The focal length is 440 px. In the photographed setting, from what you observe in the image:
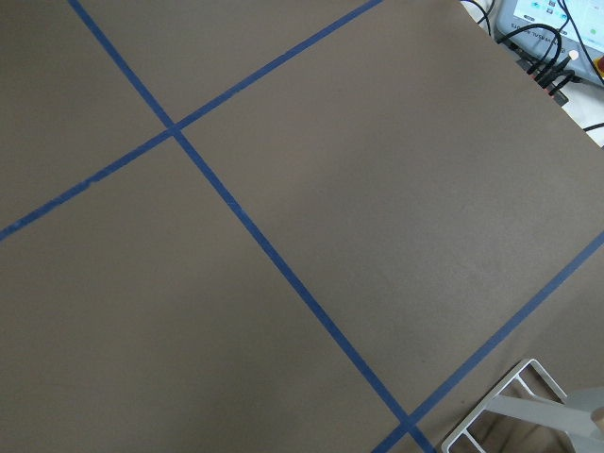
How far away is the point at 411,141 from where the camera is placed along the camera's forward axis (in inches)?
20.13

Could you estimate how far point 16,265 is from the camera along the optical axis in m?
0.43

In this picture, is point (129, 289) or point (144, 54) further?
point (144, 54)

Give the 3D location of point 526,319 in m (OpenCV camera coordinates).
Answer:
(0.237, 0.101, 0.464)

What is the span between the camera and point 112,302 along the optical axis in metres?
0.43

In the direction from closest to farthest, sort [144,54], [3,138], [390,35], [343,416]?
[343,416], [3,138], [144,54], [390,35]

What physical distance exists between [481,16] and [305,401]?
0.63 meters

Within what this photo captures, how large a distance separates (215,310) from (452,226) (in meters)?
0.27

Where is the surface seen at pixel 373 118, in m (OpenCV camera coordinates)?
(0.083, -0.126, 0.515)

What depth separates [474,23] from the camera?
1.866ft

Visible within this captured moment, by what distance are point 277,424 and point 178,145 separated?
30.6 cm

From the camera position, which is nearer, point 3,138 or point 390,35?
point 3,138

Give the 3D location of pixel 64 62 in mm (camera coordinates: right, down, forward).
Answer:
(-272, -185, 496)

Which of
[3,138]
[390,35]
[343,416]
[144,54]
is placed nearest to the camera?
[343,416]

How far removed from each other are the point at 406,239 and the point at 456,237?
57mm

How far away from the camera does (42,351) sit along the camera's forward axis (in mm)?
409

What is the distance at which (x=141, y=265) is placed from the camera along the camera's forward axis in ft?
1.45

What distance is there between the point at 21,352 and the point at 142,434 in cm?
13.8

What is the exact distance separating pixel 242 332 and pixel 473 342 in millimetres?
238

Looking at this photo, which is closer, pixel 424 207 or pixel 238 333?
pixel 238 333

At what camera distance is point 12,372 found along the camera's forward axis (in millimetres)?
402

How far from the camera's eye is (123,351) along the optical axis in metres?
0.42

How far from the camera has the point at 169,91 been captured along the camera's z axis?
498mm
